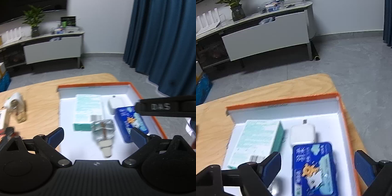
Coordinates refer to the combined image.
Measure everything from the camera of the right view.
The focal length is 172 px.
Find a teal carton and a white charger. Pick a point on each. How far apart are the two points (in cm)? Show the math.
Teal carton: pixel (257, 142), depth: about 26.3 cm
White charger: pixel (302, 134), depth: about 27.1 cm
Difference in the image plane: about 7.4 cm
Depth difference = 27.1 - 26.3 = 0.8 cm
Straight-line distance = sqrt(difference in the image plane^2 + depth difference^2) = sqrt(7.4^2 + 0.8^2) = 7.4 cm
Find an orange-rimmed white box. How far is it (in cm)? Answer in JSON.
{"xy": [345, 122], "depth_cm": 26.1}
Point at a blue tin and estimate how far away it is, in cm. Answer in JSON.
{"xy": [314, 170], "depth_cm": 21.9}
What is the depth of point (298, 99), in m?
0.310
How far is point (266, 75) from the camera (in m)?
1.249
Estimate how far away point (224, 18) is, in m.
1.204
